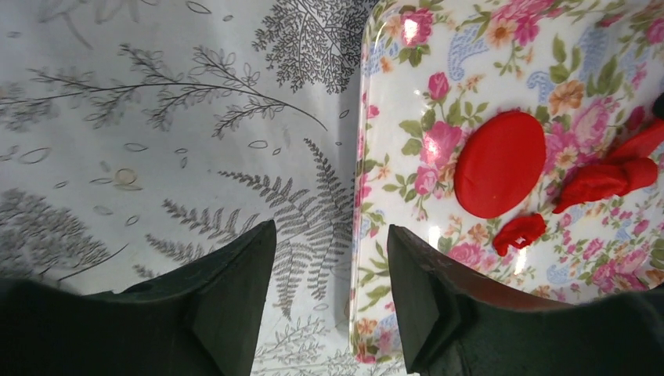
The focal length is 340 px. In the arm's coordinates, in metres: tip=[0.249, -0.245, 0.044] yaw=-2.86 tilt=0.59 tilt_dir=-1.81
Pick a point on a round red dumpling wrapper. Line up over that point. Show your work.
Round red dumpling wrapper: at (503, 153)
Going straight down, the gripper lands at: (310, 206)
Offset right in the picture ≈ 0.113 m
Offset up in the picture ≈ 0.023 m
Picture right, in the arm's axes = (cos(yaw), sin(yaw)) = (cos(-2.86), sin(-2.86)) = (-0.961, -0.278)
Picture up, in the arm's axes = (-sin(yaw), cos(yaw)) = (0.278, -0.961)
Move = offset right × picture right + offset up × picture up = 0.113 × (-0.961, -0.278) + 0.023 × (0.278, -0.961) = (-0.102, -0.054) m
Target = tip + move = (0.249, -0.245) + (-0.102, -0.054) = (0.147, -0.299) m
Length of the move = √((-0.102)² + (-0.054)²) = 0.115 m
Lined up already (within 0.02 m)? 0.115 ≥ 0.02, so no
